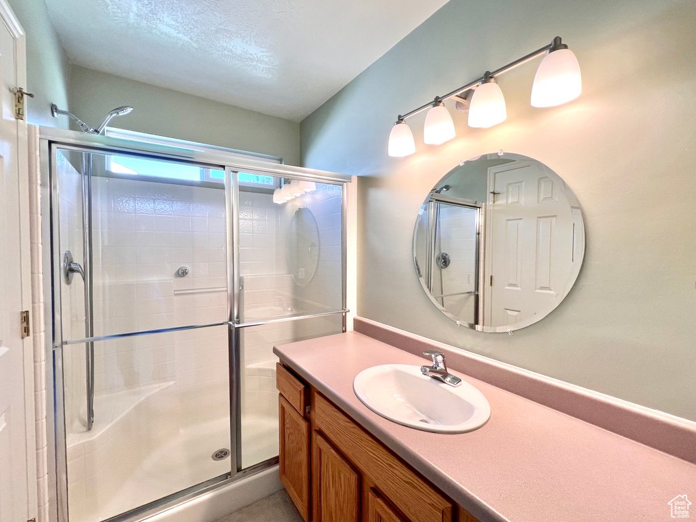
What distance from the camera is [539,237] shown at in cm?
104

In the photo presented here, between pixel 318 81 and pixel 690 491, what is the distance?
235 cm

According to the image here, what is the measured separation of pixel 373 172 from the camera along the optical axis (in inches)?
70.5

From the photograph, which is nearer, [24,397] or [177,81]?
[24,397]

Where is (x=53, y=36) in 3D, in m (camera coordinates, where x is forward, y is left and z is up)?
(1.47, 1.48, 1.13)

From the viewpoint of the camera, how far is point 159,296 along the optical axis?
5.83 ft

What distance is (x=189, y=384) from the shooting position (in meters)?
1.87

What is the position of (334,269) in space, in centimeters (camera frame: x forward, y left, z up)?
(196, 9, -5)

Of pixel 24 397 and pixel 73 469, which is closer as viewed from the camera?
pixel 24 397

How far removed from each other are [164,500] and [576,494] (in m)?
1.78

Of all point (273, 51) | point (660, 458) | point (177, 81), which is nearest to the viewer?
point (660, 458)

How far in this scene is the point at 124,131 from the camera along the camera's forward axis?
6.37 ft

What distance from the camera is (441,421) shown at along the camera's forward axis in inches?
43.1

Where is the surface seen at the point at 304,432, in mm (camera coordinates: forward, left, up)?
(1304, 193, -762)

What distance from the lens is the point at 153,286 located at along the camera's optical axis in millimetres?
1755

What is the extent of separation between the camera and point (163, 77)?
6.29 ft

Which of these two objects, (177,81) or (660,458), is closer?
(660,458)

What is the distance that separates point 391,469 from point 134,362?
62.3 inches

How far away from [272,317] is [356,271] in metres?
0.60

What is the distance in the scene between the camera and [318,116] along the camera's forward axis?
2321mm

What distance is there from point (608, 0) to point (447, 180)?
0.69m

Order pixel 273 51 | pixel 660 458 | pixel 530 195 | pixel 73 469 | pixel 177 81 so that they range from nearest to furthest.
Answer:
pixel 660 458 < pixel 530 195 < pixel 73 469 < pixel 273 51 < pixel 177 81

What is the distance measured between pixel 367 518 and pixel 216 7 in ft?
7.07
